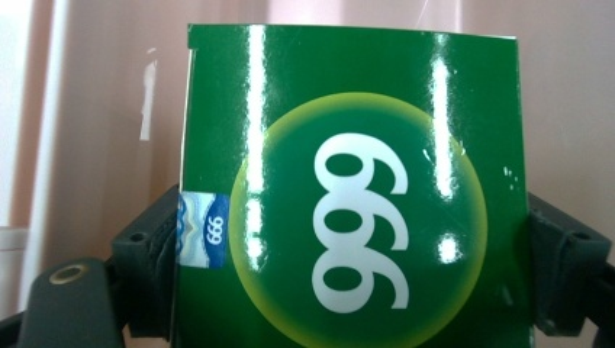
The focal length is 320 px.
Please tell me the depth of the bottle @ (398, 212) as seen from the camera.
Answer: The camera can't see the bottle from here.
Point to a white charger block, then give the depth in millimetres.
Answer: I don't see the white charger block anywhere in the frame.
what's the real distance the carton @ (348, 218) to the spot at pixel (128, 234)
Answer: Roughly 48 mm.
